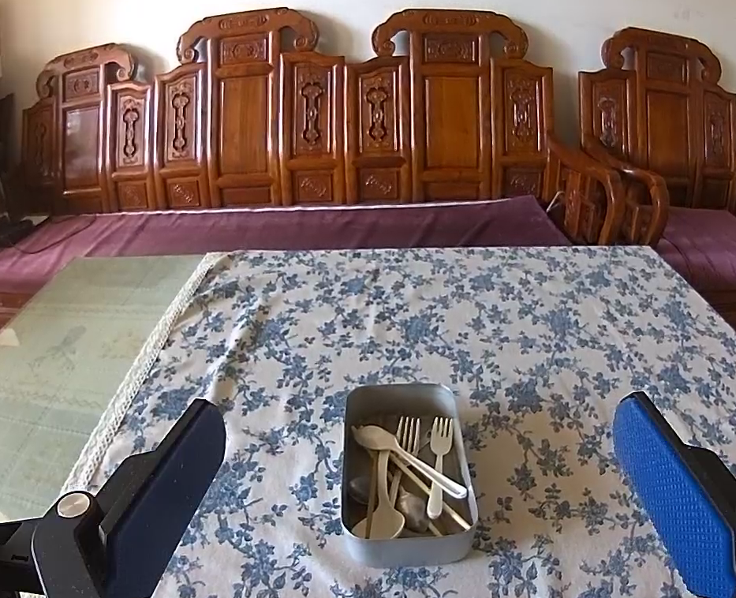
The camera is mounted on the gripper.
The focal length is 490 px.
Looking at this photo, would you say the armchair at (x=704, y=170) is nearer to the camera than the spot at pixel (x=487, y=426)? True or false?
False
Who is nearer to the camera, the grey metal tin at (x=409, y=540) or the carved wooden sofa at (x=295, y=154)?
Should be the grey metal tin.
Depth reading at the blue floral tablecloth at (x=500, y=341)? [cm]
The blue floral tablecloth at (x=500, y=341) sits about 71.3cm away.
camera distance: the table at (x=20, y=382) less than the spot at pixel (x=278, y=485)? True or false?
False
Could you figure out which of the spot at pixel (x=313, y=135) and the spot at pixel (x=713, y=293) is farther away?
Farther: the spot at pixel (x=313, y=135)
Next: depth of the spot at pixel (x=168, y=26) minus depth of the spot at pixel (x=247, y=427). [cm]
by 90.1cm
